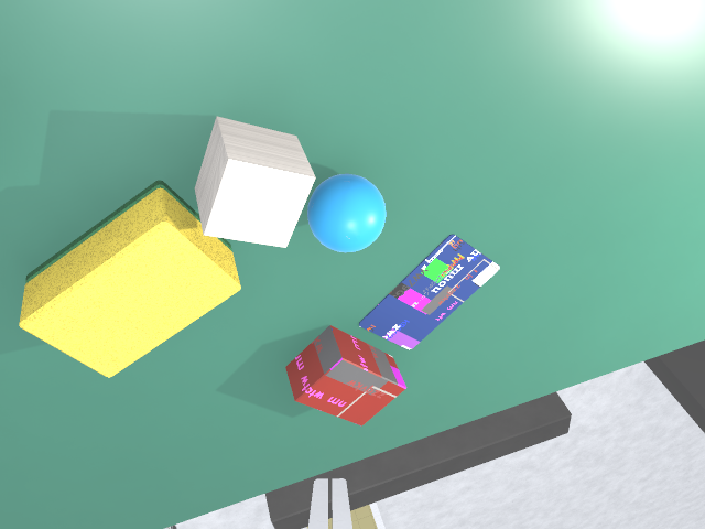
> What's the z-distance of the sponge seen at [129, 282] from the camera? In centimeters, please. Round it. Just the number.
28
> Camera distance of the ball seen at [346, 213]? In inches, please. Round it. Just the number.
12
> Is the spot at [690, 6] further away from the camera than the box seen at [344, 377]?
no
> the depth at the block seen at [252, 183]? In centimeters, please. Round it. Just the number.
26
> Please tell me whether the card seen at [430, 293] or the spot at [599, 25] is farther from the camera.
card seen at [430, 293]
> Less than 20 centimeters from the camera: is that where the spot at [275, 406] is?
no
